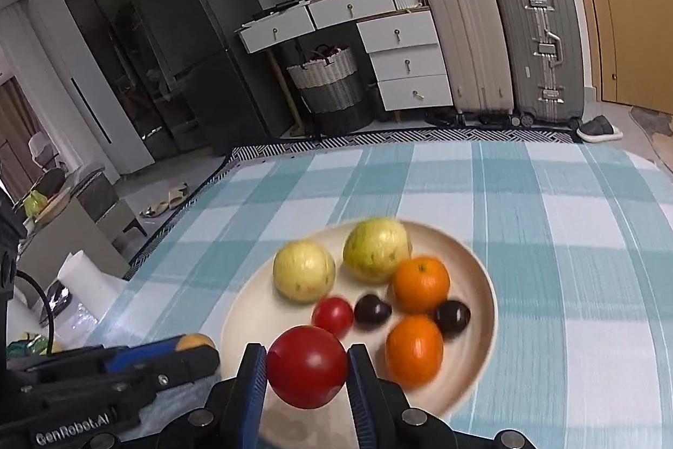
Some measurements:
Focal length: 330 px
**In the camera image, is it false that the paper roll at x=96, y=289 isn't on the red tomato-like fruit at x=306, y=362's right?**
No.

**Pushing the red tomato-like fruit at x=306, y=362 in a straight line until it touches the paper roll: which way does the red tomato-like fruit at x=306, y=362 travel in the camera's view, right or left?**
Left.

**Subtracting the camera distance of the paper roll from that of the red tomato-like fruit at x=306, y=362, is the result positive or negative?**
Negative.

